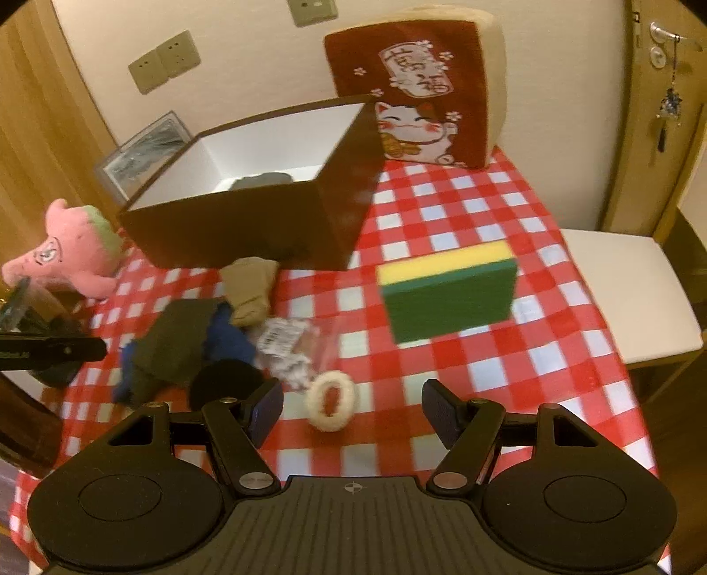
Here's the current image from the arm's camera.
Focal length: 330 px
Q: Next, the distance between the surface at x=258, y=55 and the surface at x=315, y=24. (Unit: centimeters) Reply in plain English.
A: In the real scene, the surface at x=258, y=55 and the surface at x=315, y=24 are separated by 13.4 centimeters, point to point.
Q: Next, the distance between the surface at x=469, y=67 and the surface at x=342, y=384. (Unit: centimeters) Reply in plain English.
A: In the real scene, the surface at x=469, y=67 and the surface at x=342, y=384 are separated by 39.1 centimeters, point to point.
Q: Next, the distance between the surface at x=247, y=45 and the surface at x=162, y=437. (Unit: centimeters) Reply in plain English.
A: In the real scene, the surface at x=247, y=45 and the surface at x=162, y=437 are separated by 72.4 centimeters, point to point.
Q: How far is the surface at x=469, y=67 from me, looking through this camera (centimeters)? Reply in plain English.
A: The depth of the surface at x=469, y=67 is 31.1 centimeters.
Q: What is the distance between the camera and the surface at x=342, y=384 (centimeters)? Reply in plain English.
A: The surface at x=342, y=384 has a depth from the camera of 26.5 centimeters.
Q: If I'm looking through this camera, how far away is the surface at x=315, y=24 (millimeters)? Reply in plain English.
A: The camera is separated from the surface at x=315, y=24 by 468 millimeters.
